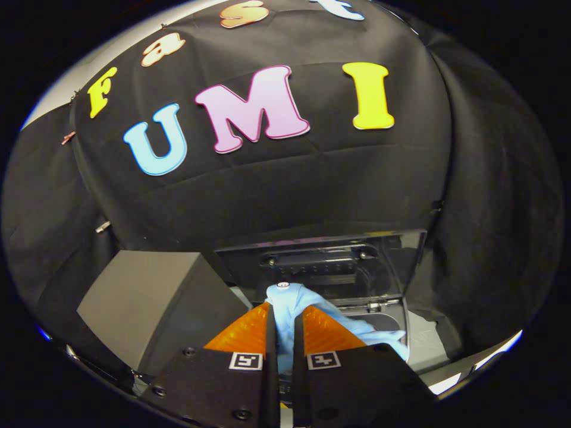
How far off is the spot at pixel (x=320, y=128) from the spot at pixel (x=306, y=131)? Use mm. Roughly is fine. Write numbers in words. -> Fifty-four millimetres
Checking: how far is the spot at pixel (x=212, y=246) from my camera right now? Use mm. Roughly is fine. Write numbers in words. -> Nine hundred eighty-five millimetres
Which is farther from the spot the photo was taken from, the spot at pixel (x=369, y=97) or the spot at pixel (x=235, y=238)? -> The spot at pixel (x=235, y=238)
How far into the scene is the spot at pixel (x=435, y=264), counting from the camera? Use mm. Roughly is fine. Write numbers in words. -> Six hundred ninety-six millimetres
